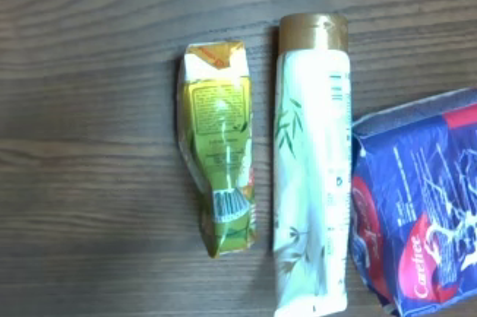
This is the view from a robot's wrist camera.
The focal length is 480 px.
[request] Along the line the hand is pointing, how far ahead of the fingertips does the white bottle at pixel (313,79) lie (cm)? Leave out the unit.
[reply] 20.9
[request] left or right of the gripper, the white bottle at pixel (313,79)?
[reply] right
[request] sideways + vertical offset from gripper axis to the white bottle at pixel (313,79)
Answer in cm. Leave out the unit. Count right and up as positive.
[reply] (5.3, -5.7)
